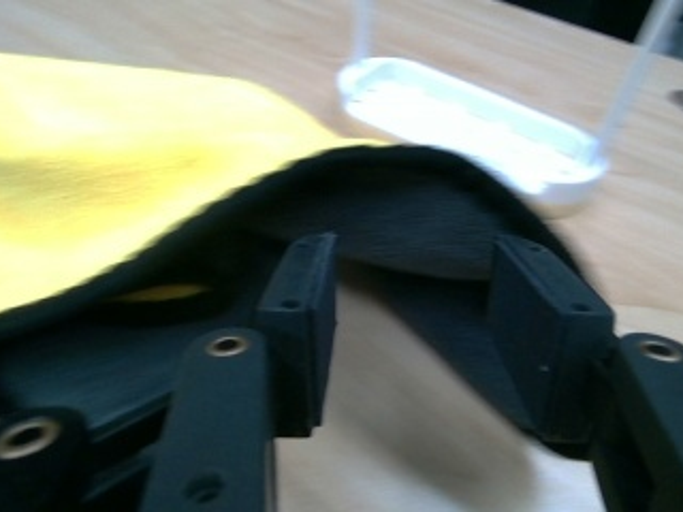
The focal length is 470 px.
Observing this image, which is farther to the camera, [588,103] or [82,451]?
[588,103]

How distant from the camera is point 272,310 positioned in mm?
75

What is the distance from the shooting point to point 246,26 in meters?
0.396

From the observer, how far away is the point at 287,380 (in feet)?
0.251

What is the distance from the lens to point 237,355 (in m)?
0.068

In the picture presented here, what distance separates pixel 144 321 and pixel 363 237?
8.8 centimetres

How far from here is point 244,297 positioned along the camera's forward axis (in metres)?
0.187

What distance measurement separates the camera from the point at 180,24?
0.392 meters

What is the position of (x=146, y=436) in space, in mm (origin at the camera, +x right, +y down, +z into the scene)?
(-27, 25, 67)

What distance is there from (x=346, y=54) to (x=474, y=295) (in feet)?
0.880

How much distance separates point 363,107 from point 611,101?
0.209m

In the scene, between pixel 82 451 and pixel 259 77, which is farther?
pixel 259 77

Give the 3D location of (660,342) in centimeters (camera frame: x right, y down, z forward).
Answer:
(4.8, 1.3, 6.6)

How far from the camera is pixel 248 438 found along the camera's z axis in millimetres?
53

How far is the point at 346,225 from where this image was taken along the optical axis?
0.171 metres

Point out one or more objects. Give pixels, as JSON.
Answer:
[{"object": "black hem", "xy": [415, 214]}]

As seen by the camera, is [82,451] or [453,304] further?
[453,304]
